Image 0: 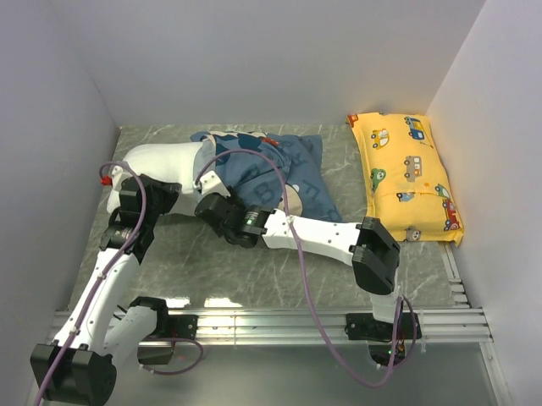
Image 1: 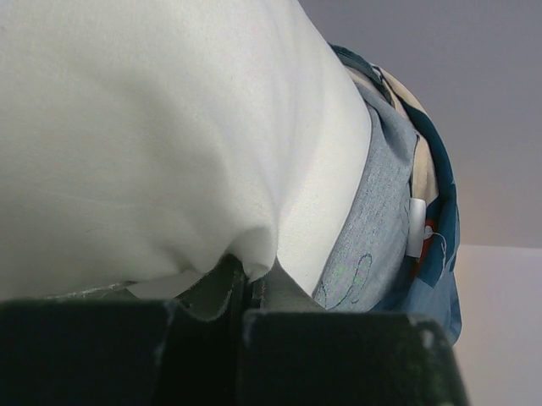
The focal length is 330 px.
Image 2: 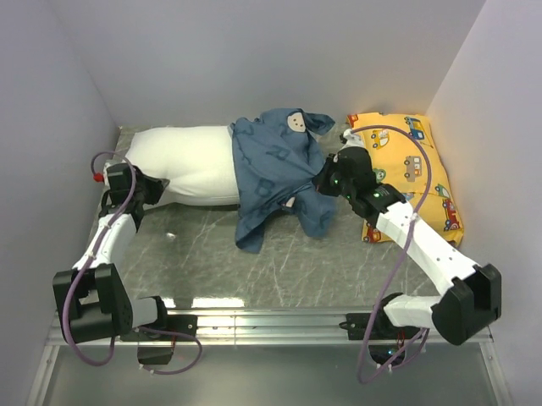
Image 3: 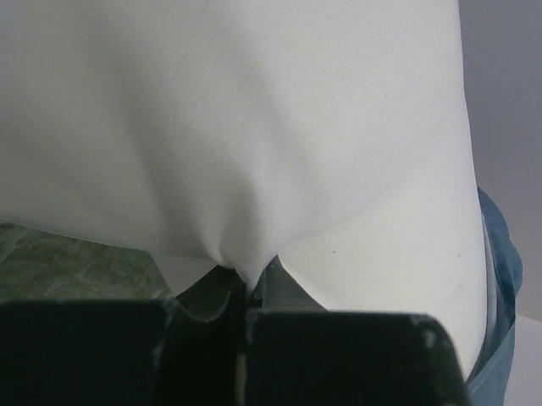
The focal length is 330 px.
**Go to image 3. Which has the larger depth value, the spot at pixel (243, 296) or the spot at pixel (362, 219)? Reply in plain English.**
Depth comparison of the spot at pixel (243, 296) and the spot at pixel (362, 219): the farther is the spot at pixel (362, 219).

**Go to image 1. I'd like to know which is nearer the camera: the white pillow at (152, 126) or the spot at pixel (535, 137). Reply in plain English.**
Looking at the white pillow at (152, 126) and the spot at pixel (535, 137), what sits nearer the lens is the white pillow at (152, 126).

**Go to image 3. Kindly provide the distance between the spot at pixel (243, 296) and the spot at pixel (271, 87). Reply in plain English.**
The straight-line distance between the spot at pixel (243, 296) and the spot at pixel (271, 87) is 3.8 inches.

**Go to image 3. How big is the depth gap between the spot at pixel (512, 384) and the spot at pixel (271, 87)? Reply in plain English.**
Measured from the camera, the spot at pixel (512, 384) sits behind the spot at pixel (271, 87) by 24.3 inches.

